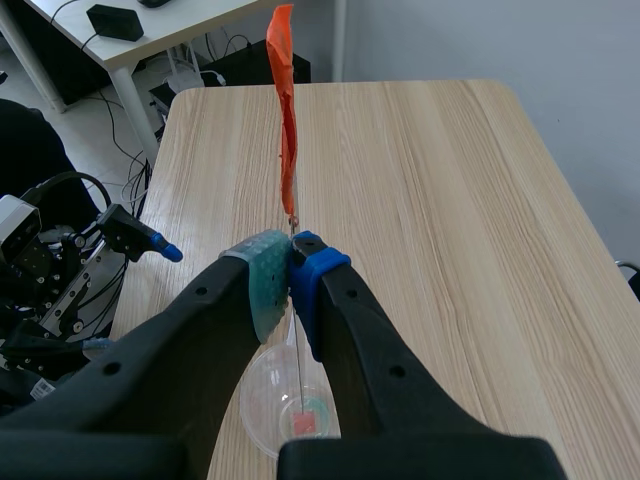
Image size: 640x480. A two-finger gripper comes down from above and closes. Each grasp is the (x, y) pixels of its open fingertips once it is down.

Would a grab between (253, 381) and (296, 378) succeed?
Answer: No

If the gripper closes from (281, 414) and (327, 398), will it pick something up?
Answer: Yes

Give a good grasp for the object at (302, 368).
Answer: [[288, 389], [315, 386]]

